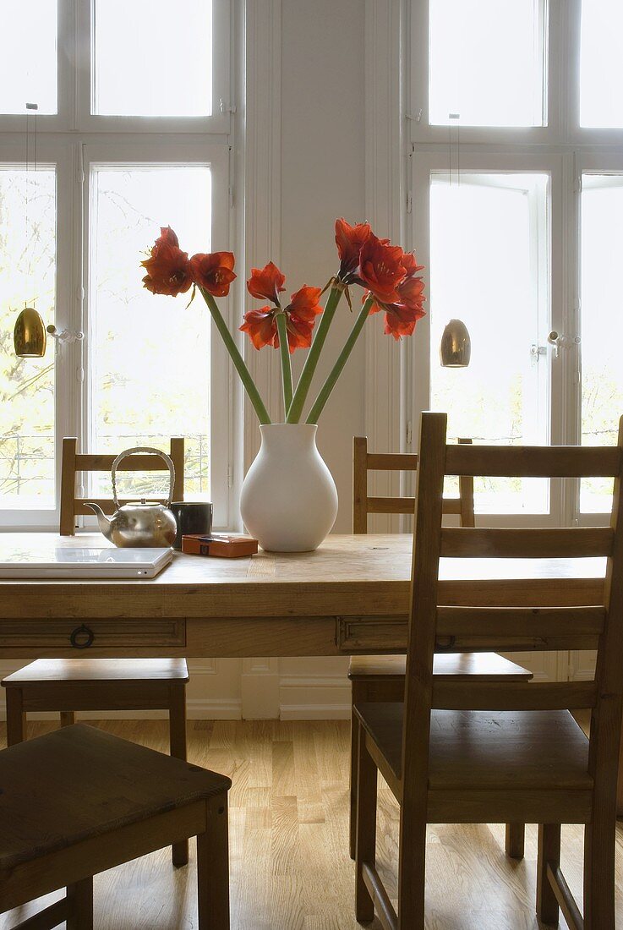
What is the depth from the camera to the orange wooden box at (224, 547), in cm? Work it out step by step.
Edge pixels: (181, 547), (258, 547)
Physical size across the line of sight ~ 15.7 cm
Size in the image = 258 - 181 = 77 px
Focal length ~ 810 px
Depth = focal length * physical size / size in the image = 810 * 15.7 / 77 = 165.2 cm
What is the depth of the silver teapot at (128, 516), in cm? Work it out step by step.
Edge pixels: (132, 448), (132, 547)
Physical size across the line of sight ~ 20.4 cm
Size in the image = 547 - 448 = 99 px
Depth = focal length * physical size / size in the image = 810 * 20.4 / 99 = 166.9 cm
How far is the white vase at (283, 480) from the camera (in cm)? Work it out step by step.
Edge pixels: (286, 423), (286, 553)
Physical size across the line of sight ~ 27.4 cm
Size in the image = 553 - 423 = 130 px
Depth = focal length * physical size / size in the image = 810 * 27.4 / 130 = 170.7 cm
